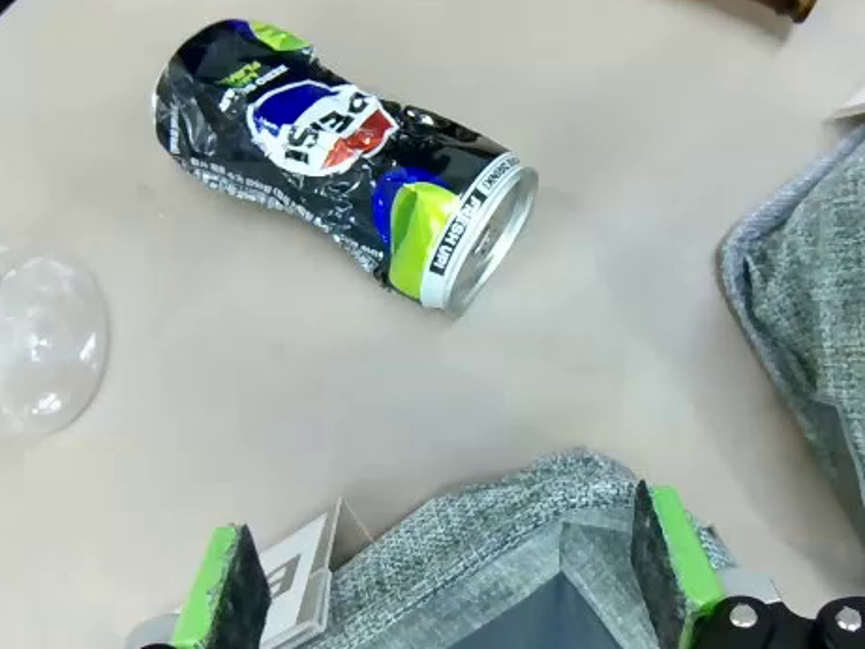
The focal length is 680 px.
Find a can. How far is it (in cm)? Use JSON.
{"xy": [424, 199], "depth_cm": 19.1}
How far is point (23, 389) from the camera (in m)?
0.269
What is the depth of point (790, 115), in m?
0.232
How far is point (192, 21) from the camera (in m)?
0.275
